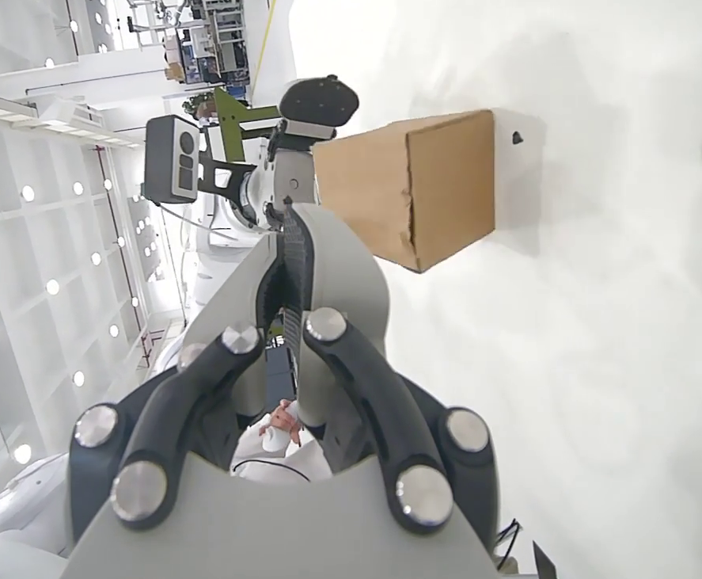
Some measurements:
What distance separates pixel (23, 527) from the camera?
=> It's roughly 1.5 ft from the lens.
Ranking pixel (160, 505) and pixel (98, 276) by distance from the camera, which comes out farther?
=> Pixel (98, 276).
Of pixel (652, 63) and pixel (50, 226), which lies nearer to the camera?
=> Going with pixel (652, 63).
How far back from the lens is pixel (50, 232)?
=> It's about 15.2 ft away.
